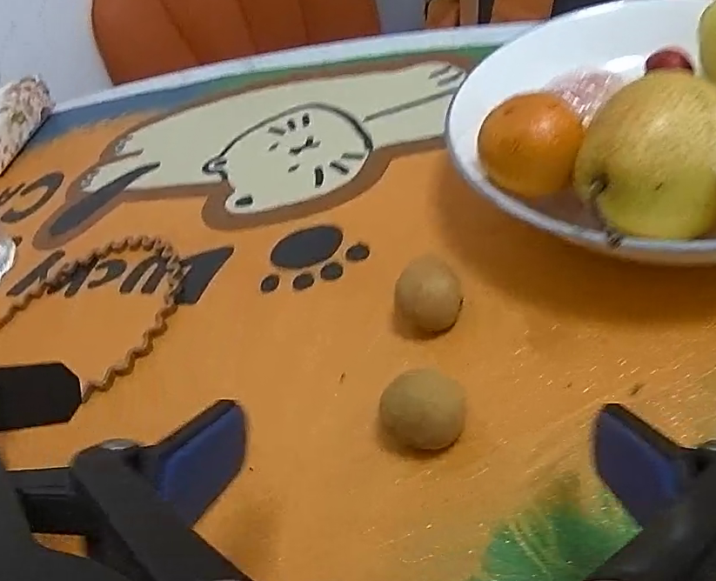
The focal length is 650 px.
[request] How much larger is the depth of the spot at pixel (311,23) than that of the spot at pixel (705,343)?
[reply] About 78.8 centimeters.
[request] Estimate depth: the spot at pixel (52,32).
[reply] About 90.1 centimeters.
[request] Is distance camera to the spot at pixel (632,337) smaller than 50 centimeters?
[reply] Yes.
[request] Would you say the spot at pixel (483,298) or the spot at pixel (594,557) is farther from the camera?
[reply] The spot at pixel (483,298).
